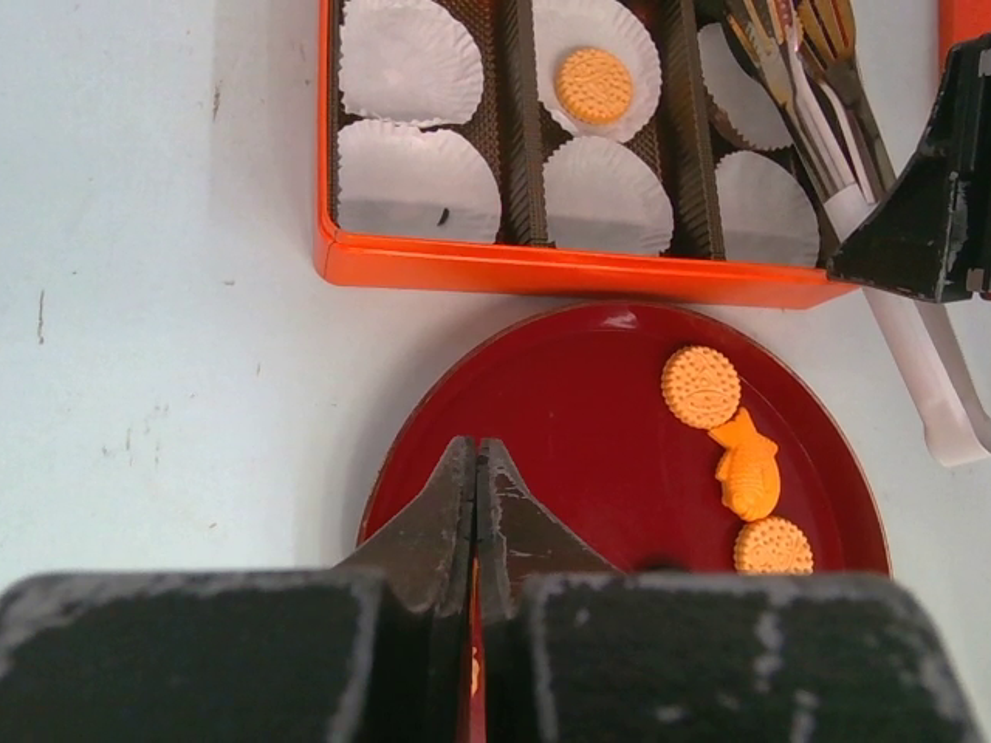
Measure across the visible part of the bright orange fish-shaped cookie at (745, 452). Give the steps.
Physical span: about 6.2 cm
Opposite edges: (739, 411), (755, 519)
Apparent span = sqrt((755 - 739)^2 + (519 - 411)^2) = 109 px
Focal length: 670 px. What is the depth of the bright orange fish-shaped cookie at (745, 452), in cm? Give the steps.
Depth = focal length * physical span / apparent span = 670 * 6.2 / 109 = 38.1 cm
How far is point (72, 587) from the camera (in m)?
0.034
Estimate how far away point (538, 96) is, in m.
0.353
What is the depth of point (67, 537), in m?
0.290
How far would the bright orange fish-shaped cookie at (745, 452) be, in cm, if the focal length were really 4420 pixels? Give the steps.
Depth = focal length * physical span / apparent span = 4420 * 6.2 / 109 = 251.4 cm
